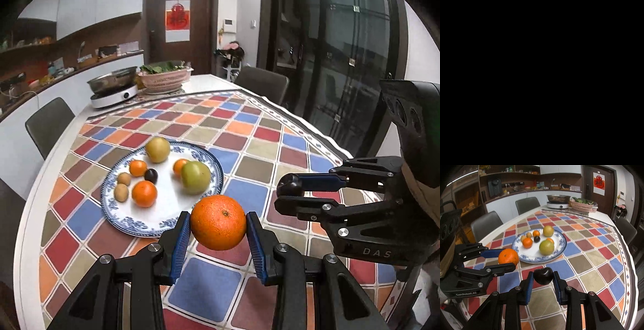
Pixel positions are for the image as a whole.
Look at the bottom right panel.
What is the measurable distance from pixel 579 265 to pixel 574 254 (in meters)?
0.051

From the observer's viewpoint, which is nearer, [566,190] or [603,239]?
[603,239]

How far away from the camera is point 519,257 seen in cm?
25.3

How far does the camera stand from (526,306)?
0.153 meters

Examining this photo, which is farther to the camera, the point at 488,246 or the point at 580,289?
the point at 488,246

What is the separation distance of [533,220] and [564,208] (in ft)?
1.433

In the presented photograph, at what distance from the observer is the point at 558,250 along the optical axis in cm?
26.9

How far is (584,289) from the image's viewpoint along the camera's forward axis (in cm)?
17.1

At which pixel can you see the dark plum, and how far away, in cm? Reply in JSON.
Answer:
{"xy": [543, 276], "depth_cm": 10.6}

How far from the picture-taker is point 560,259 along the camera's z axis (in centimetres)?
25.2

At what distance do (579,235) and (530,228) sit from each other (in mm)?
265

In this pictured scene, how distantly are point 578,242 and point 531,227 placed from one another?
0.270 metres

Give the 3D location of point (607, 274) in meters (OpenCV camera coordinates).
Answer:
(0.212, 0.072, 0.188)

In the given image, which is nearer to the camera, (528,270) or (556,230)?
(528,270)

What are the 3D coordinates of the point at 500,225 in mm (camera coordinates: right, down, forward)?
(-510, -325, 797)

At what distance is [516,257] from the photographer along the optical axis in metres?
0.134

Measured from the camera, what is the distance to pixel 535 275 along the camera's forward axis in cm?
11.2

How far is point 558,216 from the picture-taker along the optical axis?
550mm
